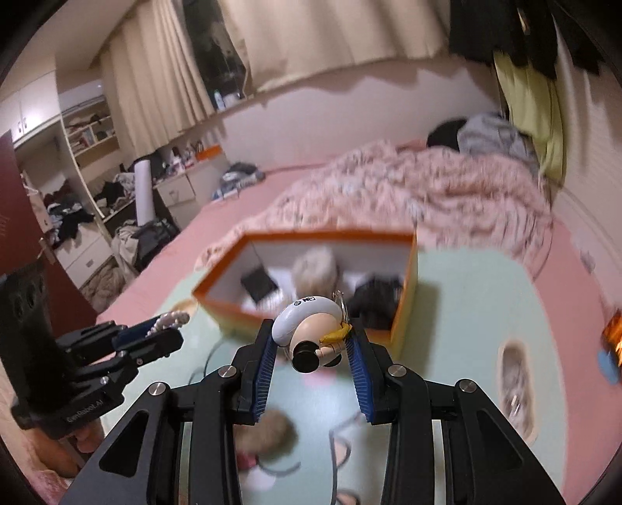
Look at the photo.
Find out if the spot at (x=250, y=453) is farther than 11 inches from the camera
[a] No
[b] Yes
a
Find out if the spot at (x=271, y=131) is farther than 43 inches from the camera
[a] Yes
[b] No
a
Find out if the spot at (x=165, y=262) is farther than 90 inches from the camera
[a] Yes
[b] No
b
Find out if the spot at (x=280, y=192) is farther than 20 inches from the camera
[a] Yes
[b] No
a
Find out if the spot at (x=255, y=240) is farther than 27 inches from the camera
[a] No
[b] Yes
a
